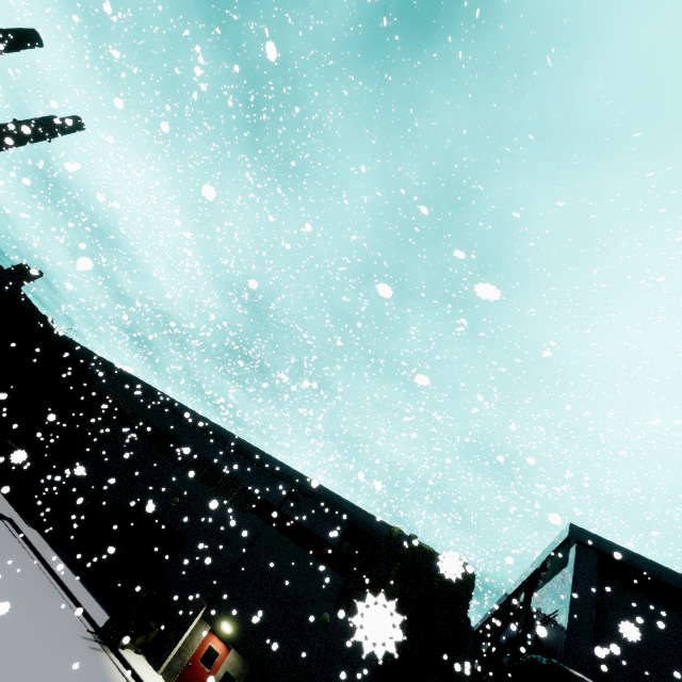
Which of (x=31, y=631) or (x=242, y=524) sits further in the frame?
(x=242, y=524)

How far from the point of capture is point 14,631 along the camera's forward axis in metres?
10.6

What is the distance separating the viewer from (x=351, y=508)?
20078 mm

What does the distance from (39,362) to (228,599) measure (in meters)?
19.9

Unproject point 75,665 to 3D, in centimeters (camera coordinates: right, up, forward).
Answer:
(-693, -845, 888)

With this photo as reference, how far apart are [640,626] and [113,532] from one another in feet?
92.3

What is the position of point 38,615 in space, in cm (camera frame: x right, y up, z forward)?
(-1123, -1020, 1267)

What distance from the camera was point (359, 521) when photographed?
19516 mm

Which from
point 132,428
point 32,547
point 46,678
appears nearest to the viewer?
point 46,678

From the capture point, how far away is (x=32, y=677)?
9398 millimetres

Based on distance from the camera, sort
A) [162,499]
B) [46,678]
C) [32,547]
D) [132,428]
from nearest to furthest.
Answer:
[46,678]
[32,547]
[162,499]
[132,428]

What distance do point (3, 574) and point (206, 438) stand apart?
12159 millimetres

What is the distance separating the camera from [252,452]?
76.9 ft

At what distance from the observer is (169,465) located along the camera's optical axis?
23500 millimetres

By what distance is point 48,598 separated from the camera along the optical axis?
47.9 ft

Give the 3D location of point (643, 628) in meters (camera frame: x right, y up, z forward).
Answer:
(13.81, -13.13, 15.59)

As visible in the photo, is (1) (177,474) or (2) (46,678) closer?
(2) (46,678)

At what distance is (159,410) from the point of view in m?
27.2

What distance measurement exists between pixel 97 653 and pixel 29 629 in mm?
3652

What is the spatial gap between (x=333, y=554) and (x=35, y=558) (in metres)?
15.1

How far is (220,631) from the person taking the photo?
16.5 meters

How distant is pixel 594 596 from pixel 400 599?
9.14m

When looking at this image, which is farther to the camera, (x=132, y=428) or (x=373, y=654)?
(x=132, y=428)
